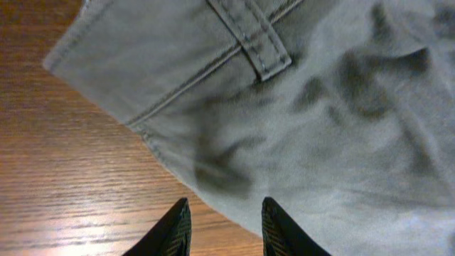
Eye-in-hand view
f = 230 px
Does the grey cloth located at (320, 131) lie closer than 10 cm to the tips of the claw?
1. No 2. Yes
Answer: 2.
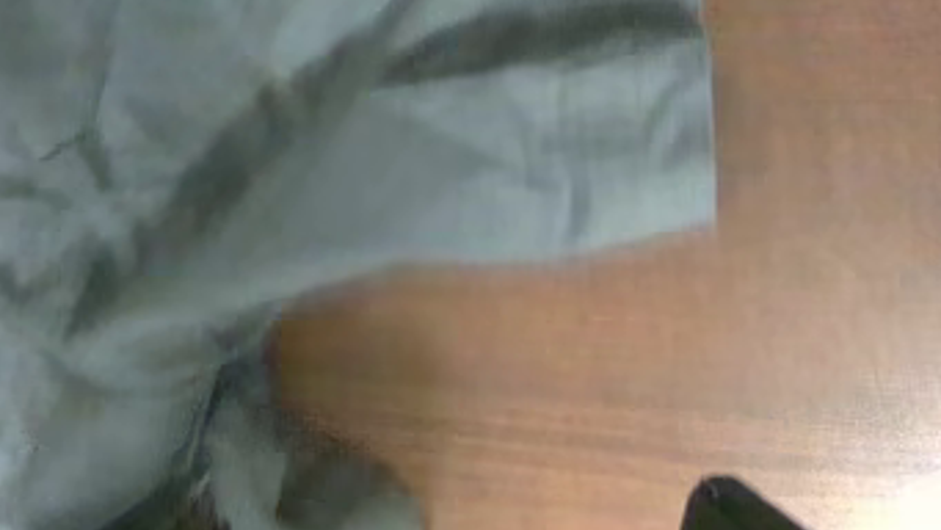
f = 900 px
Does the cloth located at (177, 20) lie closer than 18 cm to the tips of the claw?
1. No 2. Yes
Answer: 1.
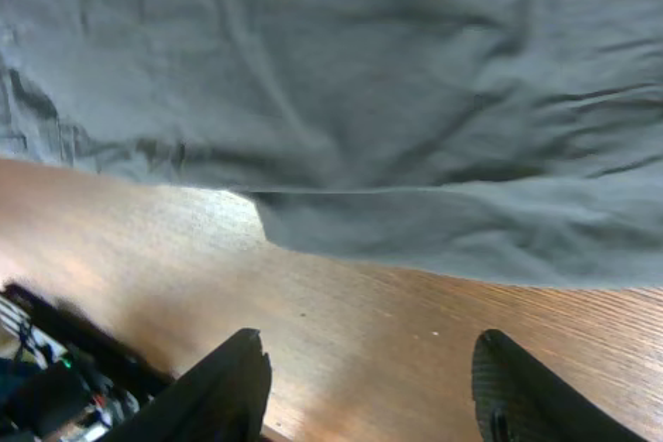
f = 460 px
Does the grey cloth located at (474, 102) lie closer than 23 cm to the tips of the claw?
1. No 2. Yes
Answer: 2.
